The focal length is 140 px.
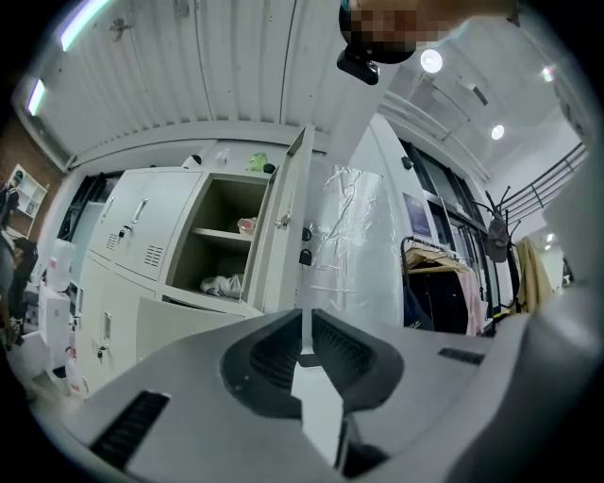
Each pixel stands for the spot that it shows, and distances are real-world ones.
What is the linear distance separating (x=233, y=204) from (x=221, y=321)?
0.524 m

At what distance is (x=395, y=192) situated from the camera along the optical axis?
124.5 cm

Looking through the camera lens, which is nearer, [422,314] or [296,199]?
[296,199]

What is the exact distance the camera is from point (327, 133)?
122.0 centimetres

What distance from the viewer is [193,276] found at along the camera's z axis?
445 mm

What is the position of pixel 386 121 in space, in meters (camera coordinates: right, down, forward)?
(1.638, -2.380, 2.094)

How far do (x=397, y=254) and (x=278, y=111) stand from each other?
1.497m

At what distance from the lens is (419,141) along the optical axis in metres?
2.470

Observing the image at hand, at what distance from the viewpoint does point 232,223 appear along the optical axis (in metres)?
0.717

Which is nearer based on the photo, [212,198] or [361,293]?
[361,293]

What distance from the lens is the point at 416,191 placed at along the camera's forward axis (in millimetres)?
1348

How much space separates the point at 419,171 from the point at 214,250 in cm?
361.3

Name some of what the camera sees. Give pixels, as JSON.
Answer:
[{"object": "tall door", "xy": [282, 232]}]

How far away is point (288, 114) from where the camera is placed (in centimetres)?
107.5

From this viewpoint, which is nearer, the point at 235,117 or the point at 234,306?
the point at 234,306

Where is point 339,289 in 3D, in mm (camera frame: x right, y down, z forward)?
(100, 137, 384)

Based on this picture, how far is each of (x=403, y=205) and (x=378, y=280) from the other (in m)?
1.179

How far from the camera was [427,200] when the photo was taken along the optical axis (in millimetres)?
1750
